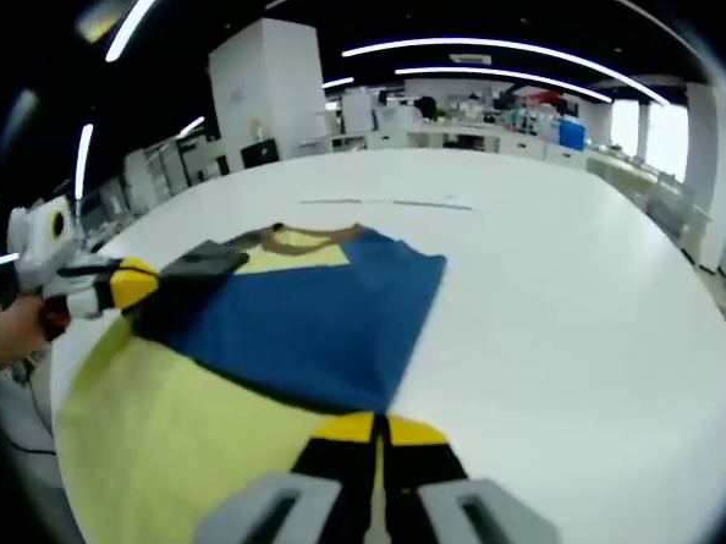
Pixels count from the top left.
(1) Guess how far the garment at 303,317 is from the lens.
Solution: 16.3 cm or so.
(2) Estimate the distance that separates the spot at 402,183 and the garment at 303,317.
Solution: It's about 36.9 cm.
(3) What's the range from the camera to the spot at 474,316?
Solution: Estimated at 16.8 cm.
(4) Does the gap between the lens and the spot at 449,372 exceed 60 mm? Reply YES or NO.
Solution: YES
